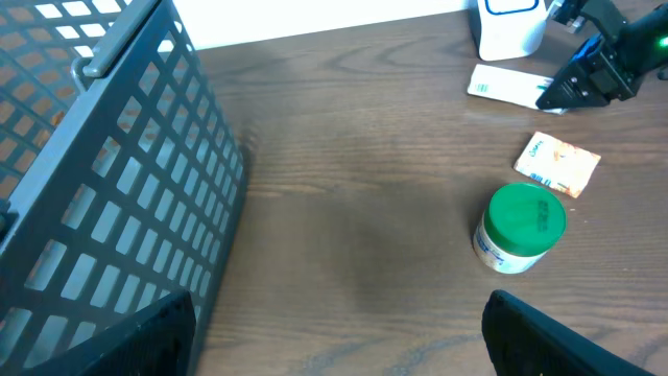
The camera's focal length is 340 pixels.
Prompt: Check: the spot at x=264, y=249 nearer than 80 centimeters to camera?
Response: yes

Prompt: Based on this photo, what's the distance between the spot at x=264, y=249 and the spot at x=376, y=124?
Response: 23.4 centimeters

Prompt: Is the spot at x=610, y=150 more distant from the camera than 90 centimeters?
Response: no

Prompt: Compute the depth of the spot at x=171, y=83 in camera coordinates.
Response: 27.8 centimeters

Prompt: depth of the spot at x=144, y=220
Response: 25.6 centimeters

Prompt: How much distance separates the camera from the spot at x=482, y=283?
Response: 36.3 centimeters

